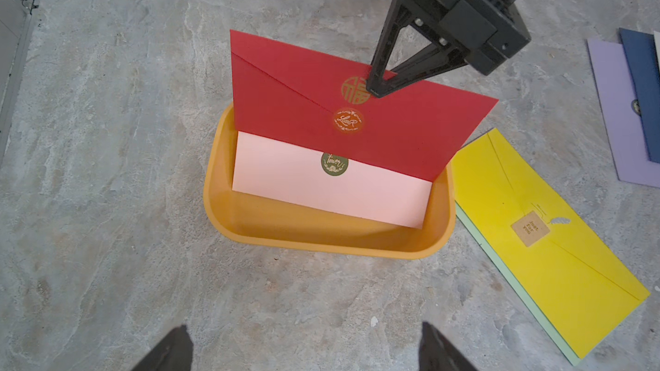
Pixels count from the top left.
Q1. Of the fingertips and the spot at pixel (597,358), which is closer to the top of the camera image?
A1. the fingertips

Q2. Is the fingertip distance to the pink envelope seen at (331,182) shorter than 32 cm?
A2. yep

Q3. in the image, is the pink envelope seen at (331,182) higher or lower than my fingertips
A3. higher

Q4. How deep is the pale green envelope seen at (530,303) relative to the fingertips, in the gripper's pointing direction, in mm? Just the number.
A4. 156

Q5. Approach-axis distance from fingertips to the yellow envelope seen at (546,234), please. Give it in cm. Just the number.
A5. 20.6

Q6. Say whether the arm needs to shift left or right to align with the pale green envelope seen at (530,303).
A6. right

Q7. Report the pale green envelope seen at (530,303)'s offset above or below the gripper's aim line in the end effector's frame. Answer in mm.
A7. 177 down

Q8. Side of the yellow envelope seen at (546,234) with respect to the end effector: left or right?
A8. right

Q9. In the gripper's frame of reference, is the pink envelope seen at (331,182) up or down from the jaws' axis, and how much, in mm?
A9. 90 down

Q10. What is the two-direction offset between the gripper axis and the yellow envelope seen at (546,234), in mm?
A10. 263 right; 136 down

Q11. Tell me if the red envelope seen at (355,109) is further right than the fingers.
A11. yep

